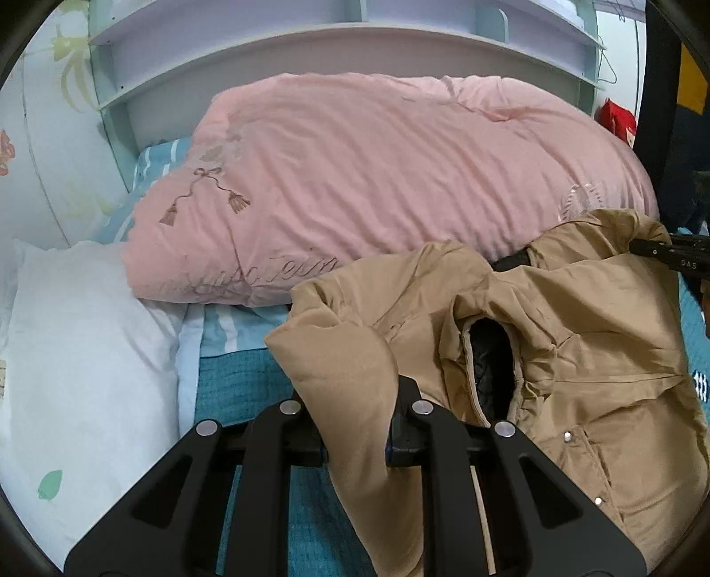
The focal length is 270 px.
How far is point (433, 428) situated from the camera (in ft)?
0.21

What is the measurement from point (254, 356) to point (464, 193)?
0.28m

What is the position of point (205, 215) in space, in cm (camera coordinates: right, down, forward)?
(-13.8, -6.8, 22.1)

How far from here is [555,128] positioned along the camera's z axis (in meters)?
0.30

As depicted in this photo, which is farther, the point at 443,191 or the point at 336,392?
the point at 443,191

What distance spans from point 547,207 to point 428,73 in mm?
614

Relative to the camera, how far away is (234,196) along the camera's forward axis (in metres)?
0.23

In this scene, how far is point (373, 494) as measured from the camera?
0.07 m

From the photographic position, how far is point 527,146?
287 millimetres

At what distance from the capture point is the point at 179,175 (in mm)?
238

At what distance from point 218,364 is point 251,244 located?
0.499ft

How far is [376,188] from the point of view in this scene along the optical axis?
242 mm

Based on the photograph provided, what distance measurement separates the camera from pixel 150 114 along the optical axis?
501 mm

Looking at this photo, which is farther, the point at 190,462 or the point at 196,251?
the point at 196,251

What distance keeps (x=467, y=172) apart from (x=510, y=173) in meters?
0.06

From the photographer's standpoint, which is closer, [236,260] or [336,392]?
[336,392]

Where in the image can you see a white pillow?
[89, 355]

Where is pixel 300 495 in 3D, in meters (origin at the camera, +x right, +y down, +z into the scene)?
(-0.045, 0.172, 0.177)

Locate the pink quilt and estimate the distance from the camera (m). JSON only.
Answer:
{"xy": [377, 178], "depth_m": 0.242}
